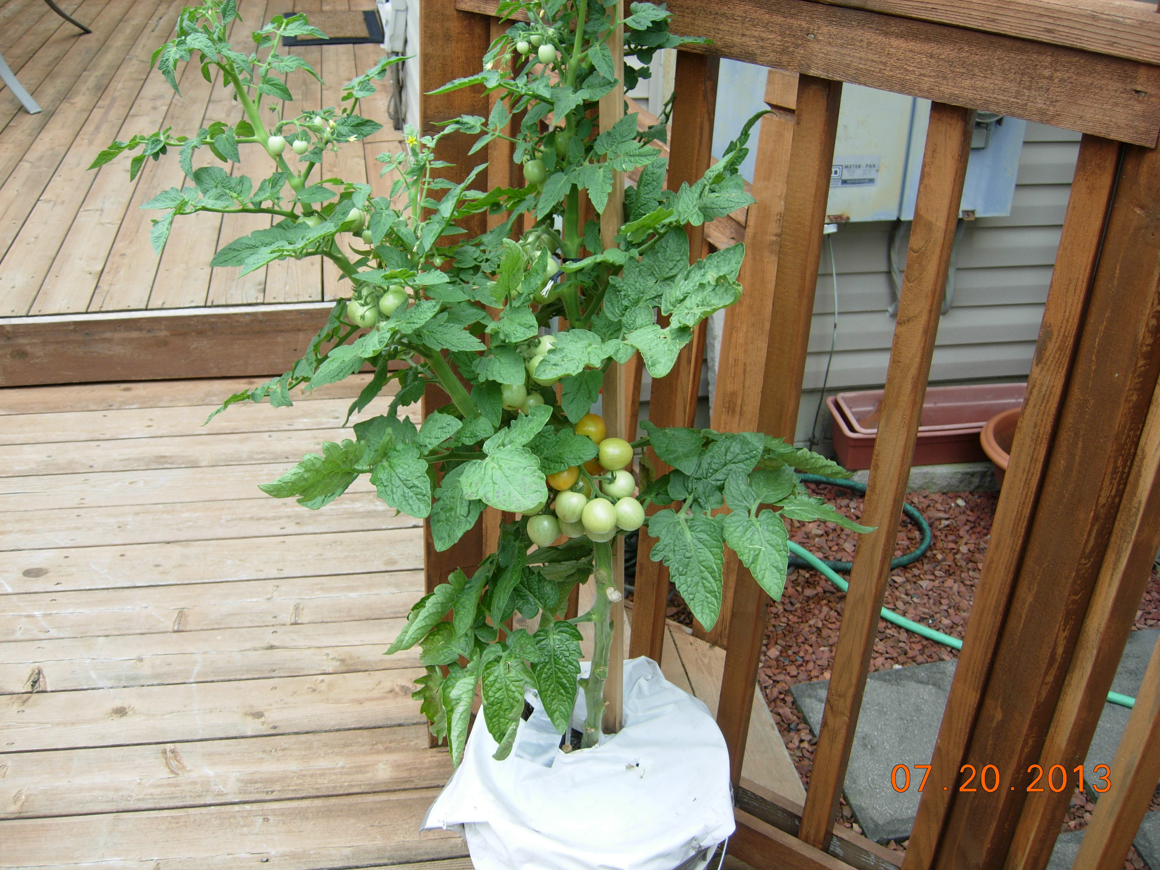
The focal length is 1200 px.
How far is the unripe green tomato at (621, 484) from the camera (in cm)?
127.2
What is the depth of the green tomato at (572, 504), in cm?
125.5
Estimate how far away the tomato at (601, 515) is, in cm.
124.5
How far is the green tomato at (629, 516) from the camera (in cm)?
121.0
